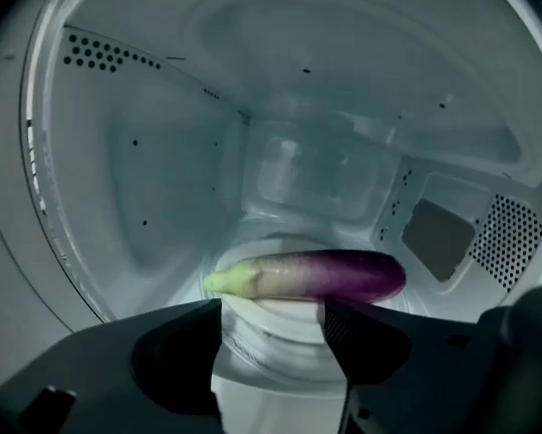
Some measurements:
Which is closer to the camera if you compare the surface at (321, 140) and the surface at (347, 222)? the surface at (321, 140)
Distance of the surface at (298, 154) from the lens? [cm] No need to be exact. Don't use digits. twenty-four centimetres
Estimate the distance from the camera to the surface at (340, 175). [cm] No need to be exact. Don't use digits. twenty-three centimetres
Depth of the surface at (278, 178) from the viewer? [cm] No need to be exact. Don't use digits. twenty-six centimetres
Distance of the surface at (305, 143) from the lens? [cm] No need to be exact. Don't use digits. twenty-three centimetres
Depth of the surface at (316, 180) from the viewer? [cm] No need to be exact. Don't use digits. twenty-four centimetres
